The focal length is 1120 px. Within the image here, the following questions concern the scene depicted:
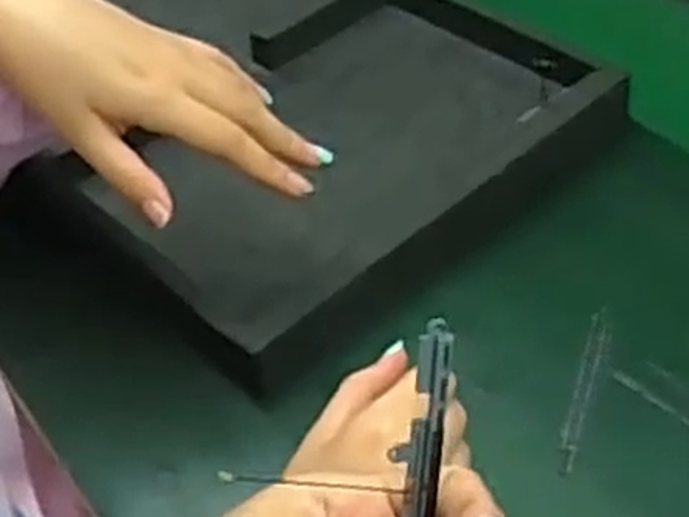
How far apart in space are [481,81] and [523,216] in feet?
0.379

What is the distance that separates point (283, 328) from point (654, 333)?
0.187 metres

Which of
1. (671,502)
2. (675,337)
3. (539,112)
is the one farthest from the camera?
(539,112)

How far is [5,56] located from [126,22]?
5.5 centimetres

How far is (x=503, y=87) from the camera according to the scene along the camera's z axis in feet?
2.314

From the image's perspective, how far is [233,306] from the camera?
572 millimetres

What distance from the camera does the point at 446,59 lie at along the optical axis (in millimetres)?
740

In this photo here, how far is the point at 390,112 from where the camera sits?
2.360 feet

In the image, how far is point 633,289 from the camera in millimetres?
587

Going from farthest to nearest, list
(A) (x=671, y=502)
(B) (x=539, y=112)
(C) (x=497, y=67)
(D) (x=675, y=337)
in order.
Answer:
(C) (x=497, y=67) > (B) (x=539, y=112) > (D) (x=675, y=337) > (A) (x=671, y=502)

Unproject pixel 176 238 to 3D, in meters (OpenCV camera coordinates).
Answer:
(-0.093, -0.011, 0.623)

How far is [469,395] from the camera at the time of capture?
1.810 ft

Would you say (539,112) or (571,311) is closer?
(571,311)

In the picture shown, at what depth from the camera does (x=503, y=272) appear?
614mm

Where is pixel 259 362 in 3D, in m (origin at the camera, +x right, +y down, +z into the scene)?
(-0.041, 0.050, 0.541)

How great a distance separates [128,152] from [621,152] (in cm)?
31.1

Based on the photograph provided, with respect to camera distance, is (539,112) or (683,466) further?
(539,112)

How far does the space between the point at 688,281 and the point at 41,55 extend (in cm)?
34.1

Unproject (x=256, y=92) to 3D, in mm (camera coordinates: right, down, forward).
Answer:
(-43, -81, 548)

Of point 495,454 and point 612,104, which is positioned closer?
point 495,454

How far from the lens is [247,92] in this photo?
0.540m

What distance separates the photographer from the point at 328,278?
1.879ft

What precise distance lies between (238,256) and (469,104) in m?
0.192
